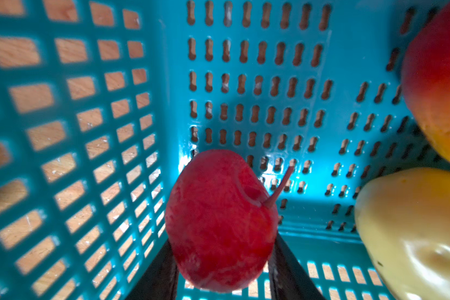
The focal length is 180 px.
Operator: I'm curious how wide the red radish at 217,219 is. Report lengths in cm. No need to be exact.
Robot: 5 cm.
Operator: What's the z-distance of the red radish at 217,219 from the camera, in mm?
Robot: 70 mm.
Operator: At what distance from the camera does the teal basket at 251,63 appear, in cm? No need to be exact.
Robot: 10 cm.
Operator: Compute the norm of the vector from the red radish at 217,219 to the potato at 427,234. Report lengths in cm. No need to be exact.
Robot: 9 cm.
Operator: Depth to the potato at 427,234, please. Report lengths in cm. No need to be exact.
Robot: 8 cm.
